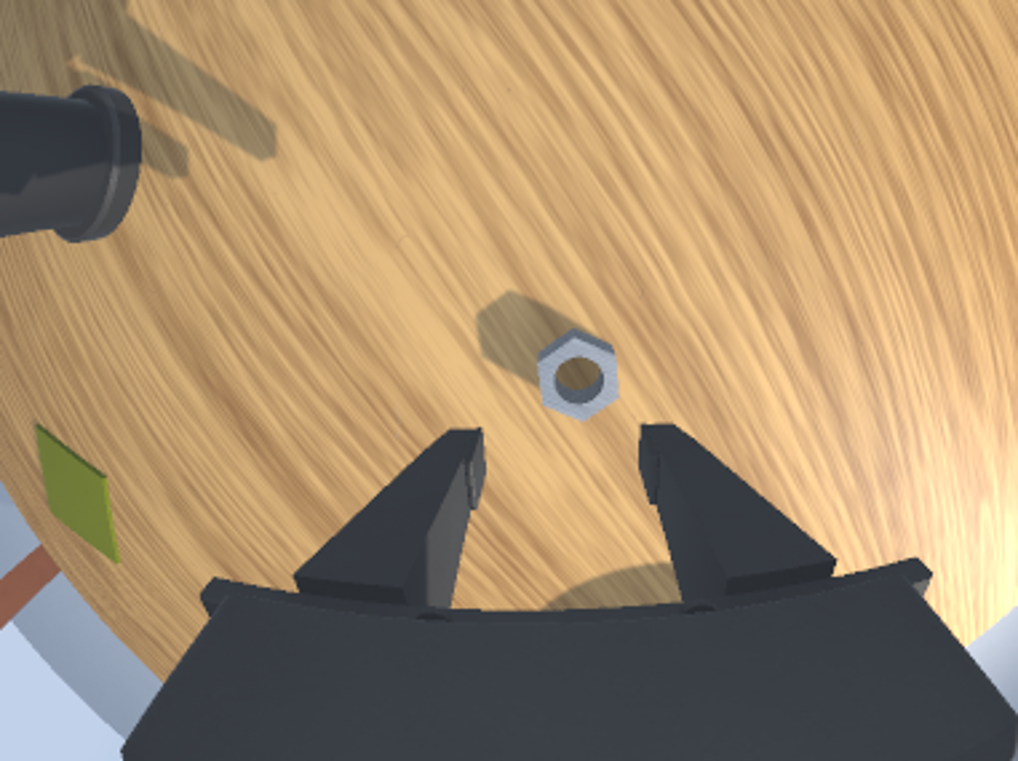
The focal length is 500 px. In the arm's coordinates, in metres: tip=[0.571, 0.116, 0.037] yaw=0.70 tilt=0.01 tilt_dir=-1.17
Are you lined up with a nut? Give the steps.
Nut: pixel (586, 396)
Going straight down, the gripper lands at: (560, 353)
Gap right in the image ≈ 0.011 m
Gap up in the image ≈ -0.015 m
Image right, in the arm's axes = (cos(yaw), sin(yaw)) = (cos(0.70), sin(0.70)) = (0.765, 0.644)
Image up, in the arm's axes = (-sin(yaw), cos(yaw)) = (-0.644, 0.765)
Move = gap right × image right + gap up × image up = 0.011 × (0.765, 0.644) + (-0.015) × (-0.644, 0.765) = (0.018, -0.004) m
New position = tip + move = (0.571, 0.116) + (0.018, -0.004) = (0.589, 0.112) m
Distance to move = √(0.018² + (-0.004)²) = 0.018 m
Lined up (within 0.02 m)? 0.018 < 0.02, so yes
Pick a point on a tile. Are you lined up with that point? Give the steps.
Tile: pixel (78, 495)
Going straight down, the gripper lands at: (560, 353)
Gap right in the image ≈ -0.371 m
Gap up in the image ≈ -0.105 m
Image right, in the arm's axes = (cos(yaw), sin(yaw)) = (cos(0.70), sin(0.70)) = (0.765, 0.644)
Image up, in the arm's axes = (-sin(yaw), cos(yaw)) = (-0.644, 0.765)
Move = gap right × image right + gap up × image up = -0.371 × (0.765, 0.644) + (-0.105) × (-0.644, 0.765) = (-0.216, -0.319) m
New position = tip + move = (0.571, 0.116) + (-0.216, -0.319) = (0.355, -0.203) m
Distance to move = √((-0.216)² + (-0.319)²) = 0.385 m
Lined up (within 0.02 m)? 0.385 ≥ 0.02, so no
